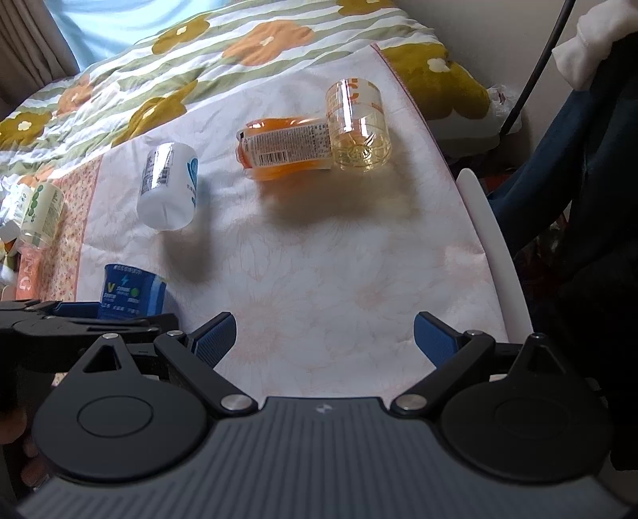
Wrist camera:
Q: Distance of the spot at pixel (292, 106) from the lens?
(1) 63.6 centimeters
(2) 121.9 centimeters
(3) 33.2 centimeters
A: 3
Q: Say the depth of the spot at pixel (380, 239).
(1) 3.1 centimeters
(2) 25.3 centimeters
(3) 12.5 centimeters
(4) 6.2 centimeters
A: 2
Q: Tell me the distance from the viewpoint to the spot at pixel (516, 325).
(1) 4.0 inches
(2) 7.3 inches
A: 2
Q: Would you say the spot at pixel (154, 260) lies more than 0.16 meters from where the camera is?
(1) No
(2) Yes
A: 2
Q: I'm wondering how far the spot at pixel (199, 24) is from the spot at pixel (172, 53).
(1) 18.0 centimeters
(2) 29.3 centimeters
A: 1
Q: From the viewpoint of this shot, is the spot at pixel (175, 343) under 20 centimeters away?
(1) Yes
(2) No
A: 1
